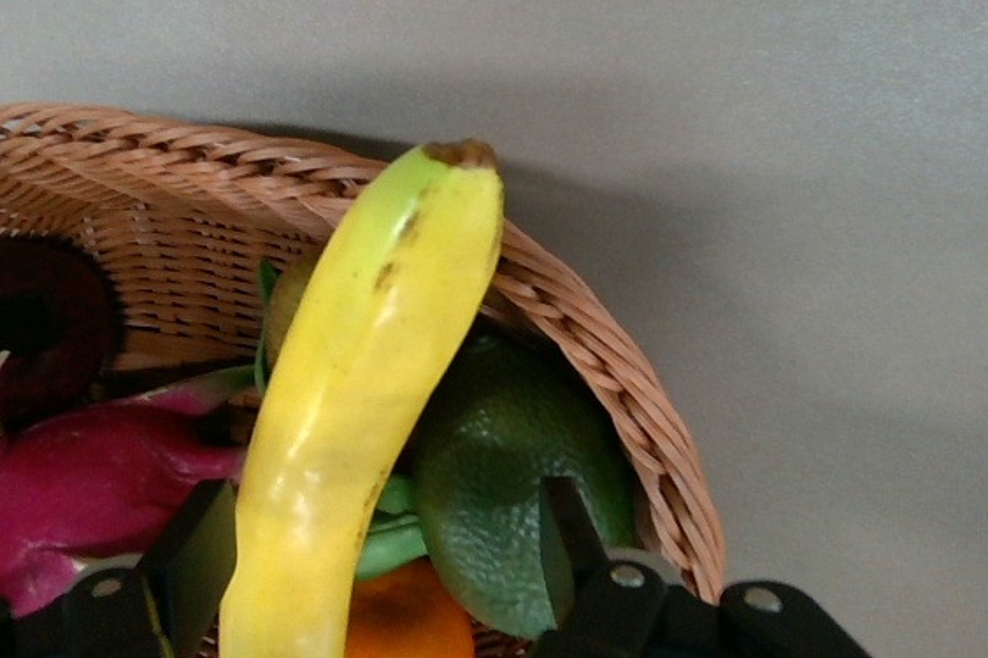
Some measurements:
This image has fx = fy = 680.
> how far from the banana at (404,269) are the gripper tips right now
About 6 cm from the banana at (404,269).
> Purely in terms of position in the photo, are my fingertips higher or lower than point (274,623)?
In the photo, the fingertips appear higher than point (274,623).
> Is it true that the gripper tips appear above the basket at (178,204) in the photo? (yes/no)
No.
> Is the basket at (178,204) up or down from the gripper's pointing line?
You'd move up.
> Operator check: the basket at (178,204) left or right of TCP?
Hmm, left.
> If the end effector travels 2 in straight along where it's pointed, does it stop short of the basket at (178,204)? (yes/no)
Yes.
